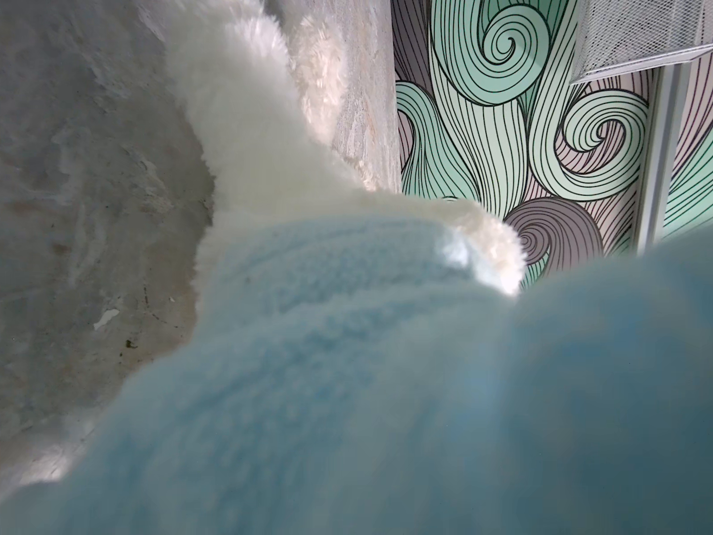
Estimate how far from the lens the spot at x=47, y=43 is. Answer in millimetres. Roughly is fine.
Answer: 118
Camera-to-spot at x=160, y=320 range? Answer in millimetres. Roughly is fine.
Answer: 157
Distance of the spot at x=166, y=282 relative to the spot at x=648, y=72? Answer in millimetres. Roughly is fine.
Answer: 709
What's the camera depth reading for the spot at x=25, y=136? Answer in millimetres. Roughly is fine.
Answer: 112
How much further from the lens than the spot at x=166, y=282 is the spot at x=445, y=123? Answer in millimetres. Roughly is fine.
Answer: 453
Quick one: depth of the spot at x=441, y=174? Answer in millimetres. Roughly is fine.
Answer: 640
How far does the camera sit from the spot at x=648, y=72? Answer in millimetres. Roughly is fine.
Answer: 485
